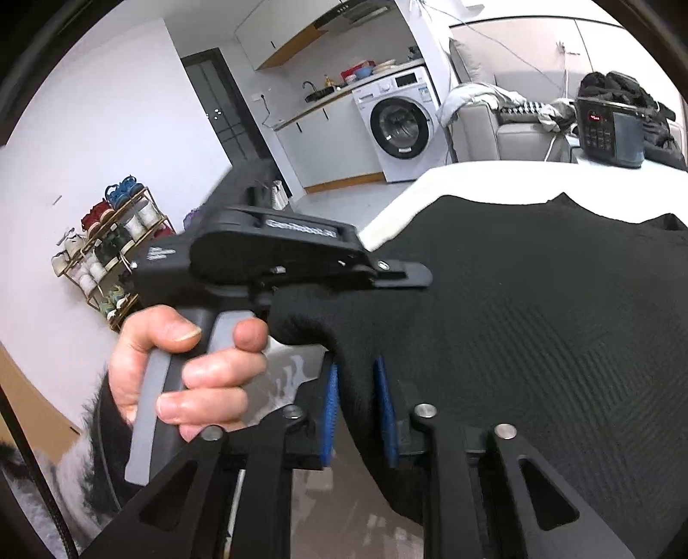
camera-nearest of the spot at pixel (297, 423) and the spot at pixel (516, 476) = the spot at pixel (516, 476)
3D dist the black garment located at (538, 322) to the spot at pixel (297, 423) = 148 millimeters
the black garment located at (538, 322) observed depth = 136 millimeters
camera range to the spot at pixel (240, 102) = 2261 millimeters
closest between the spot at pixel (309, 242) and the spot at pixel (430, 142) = the spot at pixel (309, 242)
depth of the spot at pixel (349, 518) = 117 millimeters
